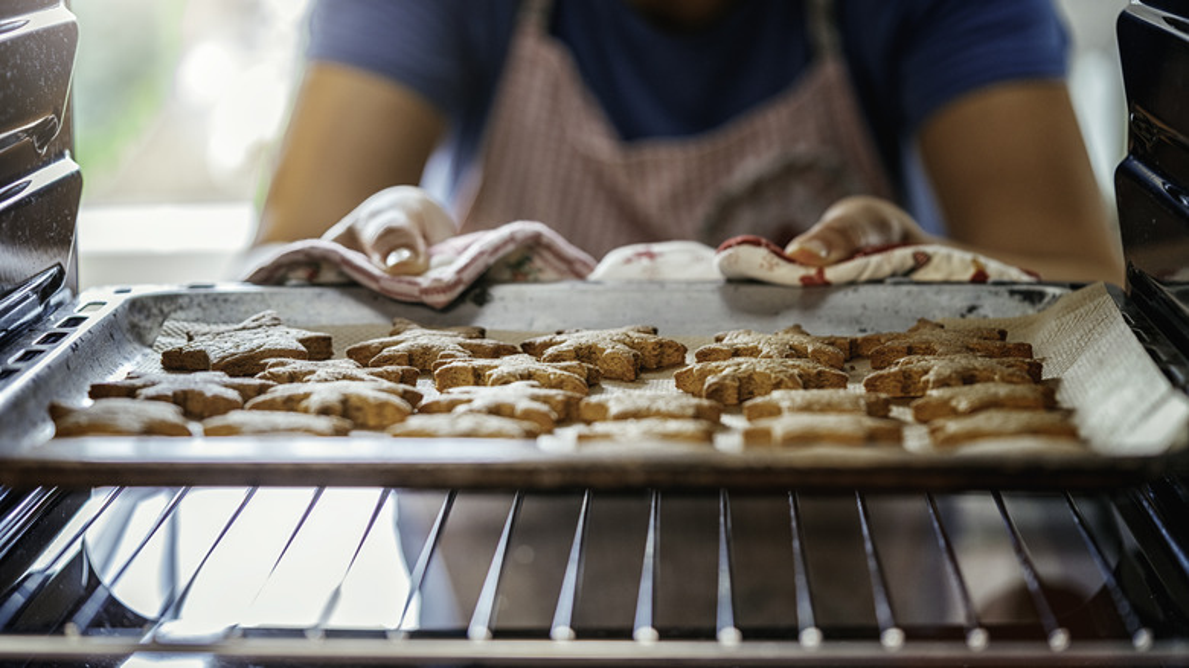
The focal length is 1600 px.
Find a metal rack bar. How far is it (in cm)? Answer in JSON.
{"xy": [1032, 581], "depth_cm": 51.9}
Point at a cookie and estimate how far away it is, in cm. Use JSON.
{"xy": [186, 391], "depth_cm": 62.2}
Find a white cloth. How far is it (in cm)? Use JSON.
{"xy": [444, 264], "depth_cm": 76.8}
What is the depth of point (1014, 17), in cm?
99.1
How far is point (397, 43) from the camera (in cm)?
101.9
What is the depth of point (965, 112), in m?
0.988
